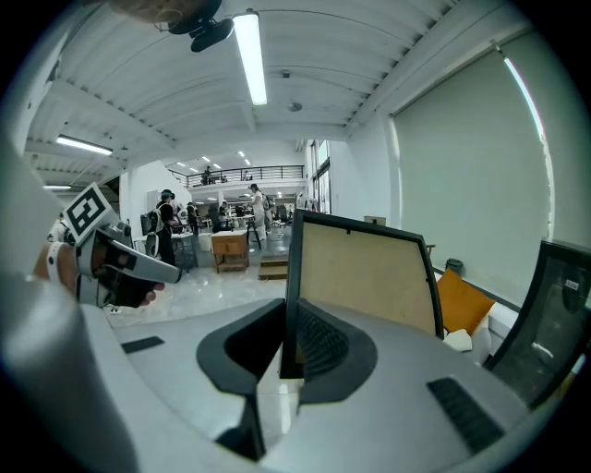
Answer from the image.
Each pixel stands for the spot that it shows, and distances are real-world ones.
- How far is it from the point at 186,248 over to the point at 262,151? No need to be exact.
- About 412 cm, straight-line.
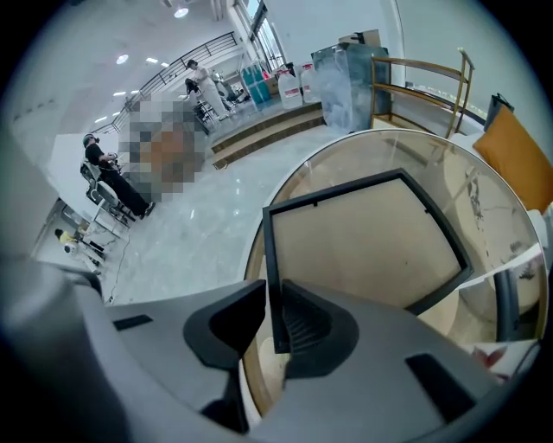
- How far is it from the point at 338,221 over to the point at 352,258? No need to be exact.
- About 4 cm, straight-line.
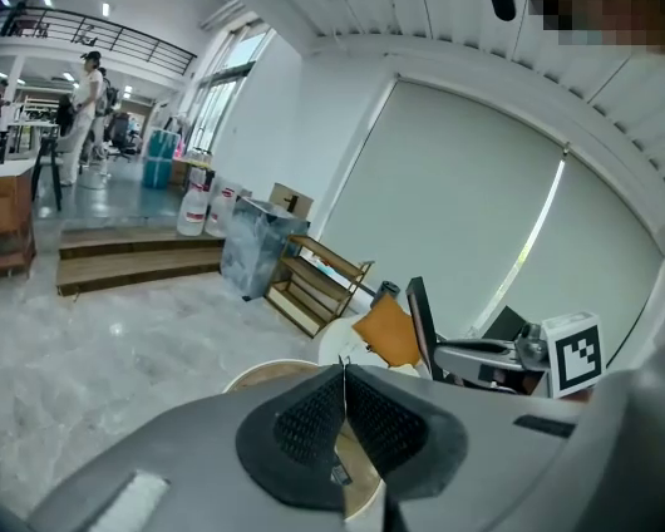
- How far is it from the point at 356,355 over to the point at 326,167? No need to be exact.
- About 166 cm, straight-line.
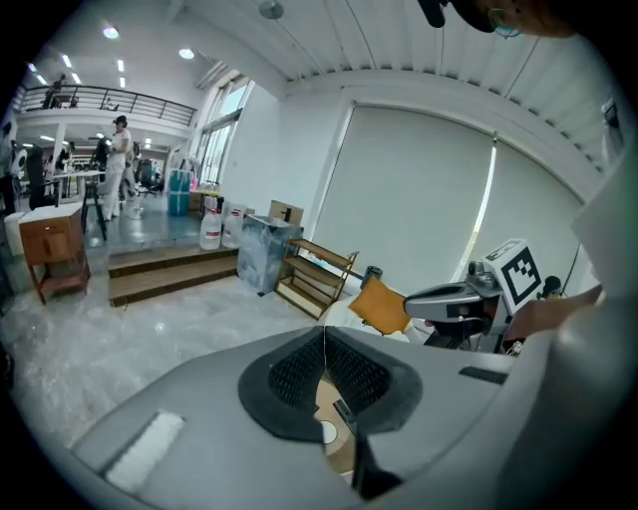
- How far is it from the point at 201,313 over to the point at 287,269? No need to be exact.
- About 103 cm, straight-line.
